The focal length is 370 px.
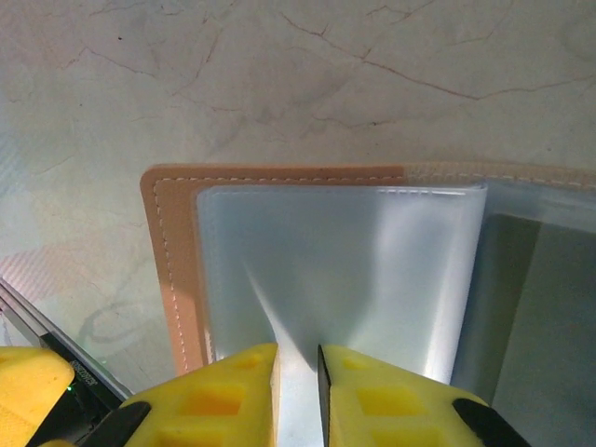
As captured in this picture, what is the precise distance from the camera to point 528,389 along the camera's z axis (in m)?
0.09

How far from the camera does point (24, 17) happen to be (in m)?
0.21

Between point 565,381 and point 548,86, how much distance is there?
0.06 metres

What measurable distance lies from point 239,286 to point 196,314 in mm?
16

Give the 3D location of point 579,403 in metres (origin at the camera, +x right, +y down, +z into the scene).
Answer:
(0.064, 0.040, 0.081)

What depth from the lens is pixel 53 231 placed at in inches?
11.37

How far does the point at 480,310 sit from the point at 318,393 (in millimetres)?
48

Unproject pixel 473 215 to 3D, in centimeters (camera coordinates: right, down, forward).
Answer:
(3.9, -0.2, 7.9)

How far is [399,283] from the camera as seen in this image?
0.09 m

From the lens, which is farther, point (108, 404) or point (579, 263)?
point (108, 404)

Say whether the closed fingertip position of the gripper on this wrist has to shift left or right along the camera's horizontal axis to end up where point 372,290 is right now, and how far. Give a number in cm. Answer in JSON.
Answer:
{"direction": "right", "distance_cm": 1.7}

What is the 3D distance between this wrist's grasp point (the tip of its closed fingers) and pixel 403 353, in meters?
0.03

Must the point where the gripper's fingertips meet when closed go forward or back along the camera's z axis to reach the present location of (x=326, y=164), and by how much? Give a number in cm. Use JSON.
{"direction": "forward", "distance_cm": 1.7}

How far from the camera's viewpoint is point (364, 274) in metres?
0.09

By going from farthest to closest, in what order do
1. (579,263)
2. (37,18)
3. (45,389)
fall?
(37,18) > (45,389) > (579,263)

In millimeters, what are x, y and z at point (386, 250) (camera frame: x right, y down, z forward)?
(21, 6, 83)

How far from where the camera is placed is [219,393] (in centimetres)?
7.1

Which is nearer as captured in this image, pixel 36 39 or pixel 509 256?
pixel 509 256

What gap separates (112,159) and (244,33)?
11.6cm

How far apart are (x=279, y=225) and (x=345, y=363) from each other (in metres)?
0.03

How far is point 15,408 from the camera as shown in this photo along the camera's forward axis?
115 millimetres

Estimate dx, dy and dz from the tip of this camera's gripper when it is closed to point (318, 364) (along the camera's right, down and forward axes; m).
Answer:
(0.005, 0.001, 0.000)

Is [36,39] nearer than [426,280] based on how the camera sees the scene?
No

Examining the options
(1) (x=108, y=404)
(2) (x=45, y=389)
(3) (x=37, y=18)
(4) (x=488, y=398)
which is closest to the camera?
(4) (x=488, y=398)

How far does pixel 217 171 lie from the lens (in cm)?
8.4

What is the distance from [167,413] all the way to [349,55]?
9.2 cm

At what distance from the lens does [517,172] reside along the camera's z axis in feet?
0.26
